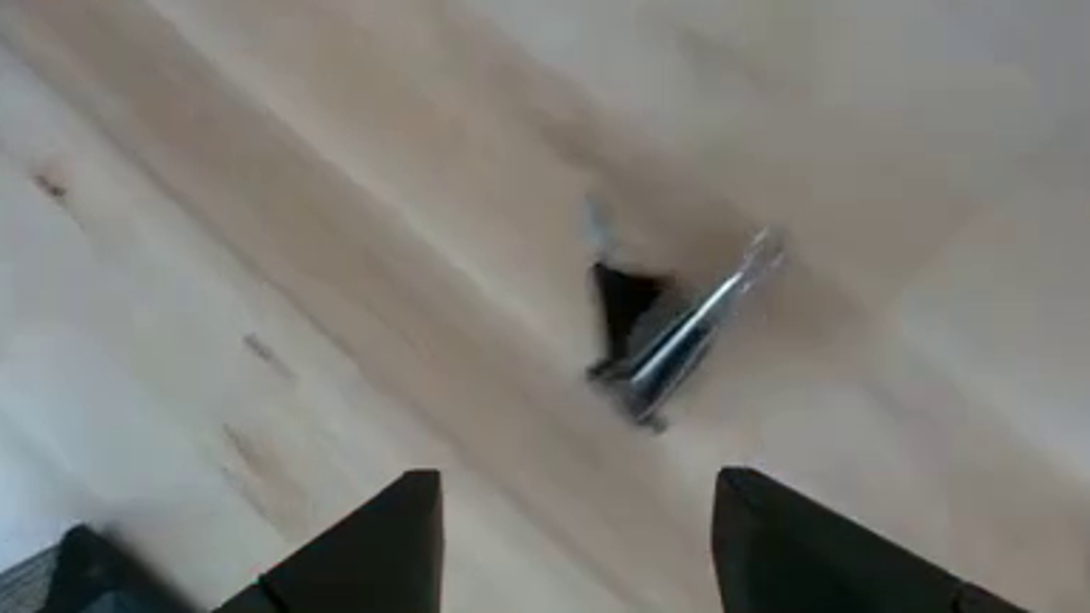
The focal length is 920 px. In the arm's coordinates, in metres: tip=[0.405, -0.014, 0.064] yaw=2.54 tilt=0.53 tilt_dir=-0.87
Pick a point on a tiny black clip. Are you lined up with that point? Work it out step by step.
Tiny black clip: at (679, 324)
Going straight down, the gripper lands at: (739, 392)
Gap right in the image: about -0.004 m
Gap up in the image: about 0.017 m
Image right, in the arm's axes = (cos(yaw), sin(yaw)) = (cos(2.54), sin(2.54)) = (-0.824, 0.566)
Image up, in the arm's axes = (-sin(yaw), cos(yaw)) = (-0.566, -0.824)
Move = gap right * image right + gap up * image up = -0.004 * (-0.824, 0.566) + 0.017 * (-0.566, -0.824) = (-0.006, -0.016) m
Goal = tip + move = (0.405, -0.014) + (-0.006, -0.016) = (0.399, -0.030) m
Distance to move = sqrt((-0.006)^2 + (-0.016)^2) = 0.017 m
Lined up (within 0.02 m)? 0.017 < 0.02, so yes
